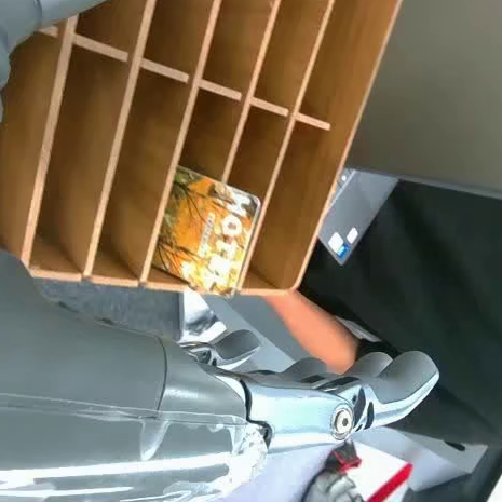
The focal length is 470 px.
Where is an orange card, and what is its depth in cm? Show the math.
Position in the image: (204, 228)
Opposite edges: (189, 286), (220, 183)
Size in the image = sqrt((220 - 189)**2 + (286 - 183)**2) = 108 px
Physical size ~ 5.5 cm
Depth = focal length * physical size / size in the image = 470 * 5.5 / 108 = 23.9 cm
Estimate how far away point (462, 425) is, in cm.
72.3
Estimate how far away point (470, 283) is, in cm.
73.8
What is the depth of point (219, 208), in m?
0.222
